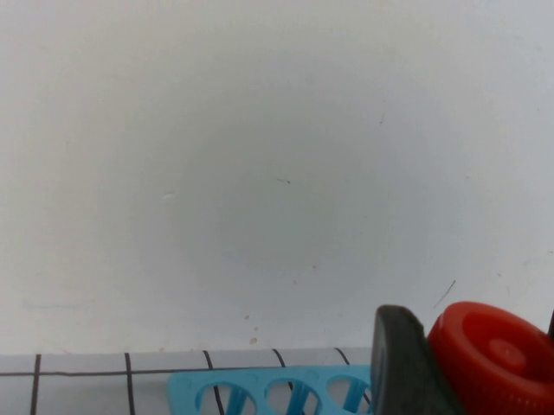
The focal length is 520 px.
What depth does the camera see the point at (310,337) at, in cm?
36.7 centimeters
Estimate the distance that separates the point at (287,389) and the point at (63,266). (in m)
0.142 meters
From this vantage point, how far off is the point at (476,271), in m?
0.387 meters
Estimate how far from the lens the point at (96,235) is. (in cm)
29.5 centimeters
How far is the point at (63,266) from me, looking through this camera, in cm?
29.8 centimeters
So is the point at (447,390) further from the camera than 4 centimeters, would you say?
yep
